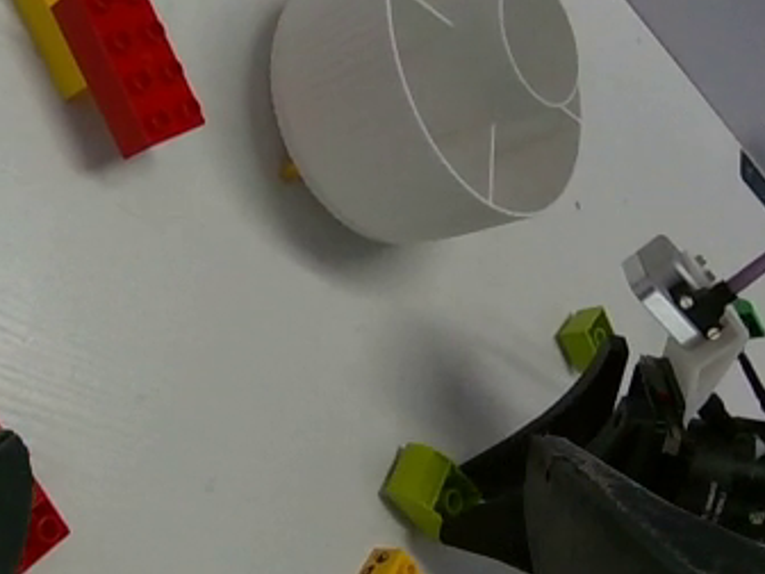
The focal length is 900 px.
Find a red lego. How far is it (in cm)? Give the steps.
Position in the image: (108, 21)
Edges: (86, 81), (166, 43)
Apparent size = √((166 − 86)² + (81 − 43)²) = 89 px
Physical size ≈ 3.5 cm
Distance from the camera = focal length × physical size ÷ apparent size = 900 × 3.5 ÷ 89 = 35.4 cm
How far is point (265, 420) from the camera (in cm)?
41.0
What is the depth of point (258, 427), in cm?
40.7
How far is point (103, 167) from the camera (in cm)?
36.8
